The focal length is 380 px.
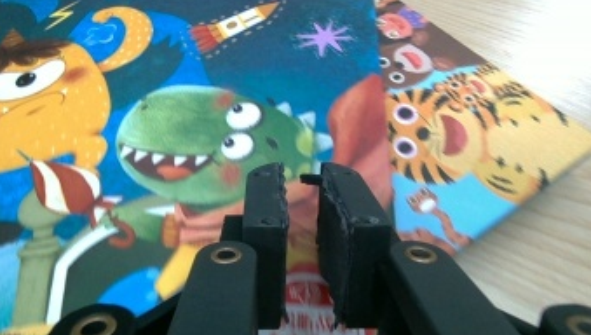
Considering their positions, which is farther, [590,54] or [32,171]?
[590,54]

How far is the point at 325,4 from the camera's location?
168 millimetres

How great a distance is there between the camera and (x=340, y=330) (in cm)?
9.8

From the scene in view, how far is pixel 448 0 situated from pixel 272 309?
0.655ft

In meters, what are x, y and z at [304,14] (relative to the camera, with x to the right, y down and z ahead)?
(0.004, -0.066, 0.165)

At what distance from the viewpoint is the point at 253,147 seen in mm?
129

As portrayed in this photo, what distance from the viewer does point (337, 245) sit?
7.9 cm

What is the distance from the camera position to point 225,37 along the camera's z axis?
159 millimetres

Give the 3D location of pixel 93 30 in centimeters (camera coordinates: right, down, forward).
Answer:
(-9.2, -6.2, 16.6)

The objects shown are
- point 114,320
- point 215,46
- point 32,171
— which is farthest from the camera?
point 215,46

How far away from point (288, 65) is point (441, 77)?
6.1cm

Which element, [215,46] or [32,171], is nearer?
[32,171]

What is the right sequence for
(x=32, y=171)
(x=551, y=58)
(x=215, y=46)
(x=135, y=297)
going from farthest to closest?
(x=551, y=58) > (x=215, y=46) > (x=32, y=171) > (x=135, y=297)

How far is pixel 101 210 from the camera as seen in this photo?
0.388ft

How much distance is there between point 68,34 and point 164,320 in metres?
0.16

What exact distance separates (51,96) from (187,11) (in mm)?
69

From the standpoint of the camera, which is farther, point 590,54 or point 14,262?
point 590,54

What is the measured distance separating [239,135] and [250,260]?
7.1 cm

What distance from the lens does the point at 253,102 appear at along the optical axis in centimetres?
14.0

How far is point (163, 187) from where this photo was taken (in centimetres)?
12.2

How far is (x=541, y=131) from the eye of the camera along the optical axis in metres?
0.14

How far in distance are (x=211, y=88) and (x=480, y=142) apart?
3.92 inches

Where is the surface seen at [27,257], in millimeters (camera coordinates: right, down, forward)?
(-83, 28, 111)
